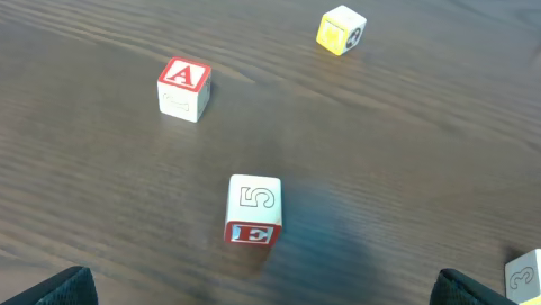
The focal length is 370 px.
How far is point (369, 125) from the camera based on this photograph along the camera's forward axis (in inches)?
11.84

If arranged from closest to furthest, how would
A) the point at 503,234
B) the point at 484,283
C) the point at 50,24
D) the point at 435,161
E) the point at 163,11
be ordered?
the point at 484,283 < the point at 503,234 < the point at 435,161 < the point at 50,24 < the point at 163,11

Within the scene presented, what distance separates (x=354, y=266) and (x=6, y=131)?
24.4 cm

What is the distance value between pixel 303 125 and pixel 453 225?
12.9 cm

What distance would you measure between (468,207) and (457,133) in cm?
7.5

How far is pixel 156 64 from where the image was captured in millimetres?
301

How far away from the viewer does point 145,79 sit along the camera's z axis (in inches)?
11.37

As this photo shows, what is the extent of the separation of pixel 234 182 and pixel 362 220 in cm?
9.4

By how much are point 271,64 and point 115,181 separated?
16.9 centimetres

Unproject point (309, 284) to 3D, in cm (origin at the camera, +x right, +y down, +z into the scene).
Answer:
(2.3, 7.7, 21.2)

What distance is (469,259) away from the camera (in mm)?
241

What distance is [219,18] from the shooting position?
0.355m

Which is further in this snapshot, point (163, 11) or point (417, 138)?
point (163, 11)

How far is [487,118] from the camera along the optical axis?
332mm

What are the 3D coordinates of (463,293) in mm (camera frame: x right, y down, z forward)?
(43, 31, 81)

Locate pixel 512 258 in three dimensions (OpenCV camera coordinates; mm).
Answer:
(162, 71, 247)

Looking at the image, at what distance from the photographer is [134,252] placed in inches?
8.06

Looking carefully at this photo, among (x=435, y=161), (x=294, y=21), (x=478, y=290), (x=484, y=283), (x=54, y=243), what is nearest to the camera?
(x=478, y=290)

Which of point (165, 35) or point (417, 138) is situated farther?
point (165, 35)

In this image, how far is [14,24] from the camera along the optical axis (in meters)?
0.302

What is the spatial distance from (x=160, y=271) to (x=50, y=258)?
0.060m

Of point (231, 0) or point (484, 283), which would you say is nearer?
point (484, 283)

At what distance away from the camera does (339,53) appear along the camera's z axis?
0.346 metres
